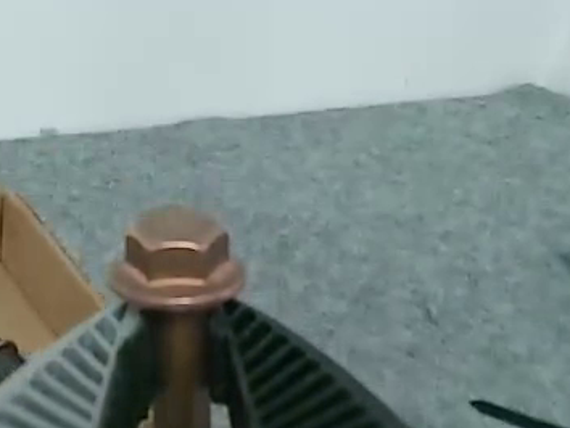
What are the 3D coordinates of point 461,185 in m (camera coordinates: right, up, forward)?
(0.115, 0.019, 0.482)

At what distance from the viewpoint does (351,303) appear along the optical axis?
0.367 meters

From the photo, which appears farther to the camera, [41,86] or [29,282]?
[41,86]

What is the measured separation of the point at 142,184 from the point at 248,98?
0.477 ft

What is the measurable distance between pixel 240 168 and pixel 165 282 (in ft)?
1.126

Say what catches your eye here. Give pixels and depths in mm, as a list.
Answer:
- bolt (177, 264): 107 mm

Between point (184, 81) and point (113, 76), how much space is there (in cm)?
5.3

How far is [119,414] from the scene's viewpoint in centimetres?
9.8

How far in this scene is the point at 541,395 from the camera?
0.342 meters

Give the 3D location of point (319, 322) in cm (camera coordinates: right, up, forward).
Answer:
(1.7, -5.2, 35.2)

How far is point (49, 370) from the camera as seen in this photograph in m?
0.099

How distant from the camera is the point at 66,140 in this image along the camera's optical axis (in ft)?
1.435

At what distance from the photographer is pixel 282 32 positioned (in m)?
0.512

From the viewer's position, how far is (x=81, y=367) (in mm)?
99

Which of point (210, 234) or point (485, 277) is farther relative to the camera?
point (485, 277)

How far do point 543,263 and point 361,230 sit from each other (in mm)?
106

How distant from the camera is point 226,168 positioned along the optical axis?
1.462 ft

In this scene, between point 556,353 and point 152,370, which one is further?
point 556,353
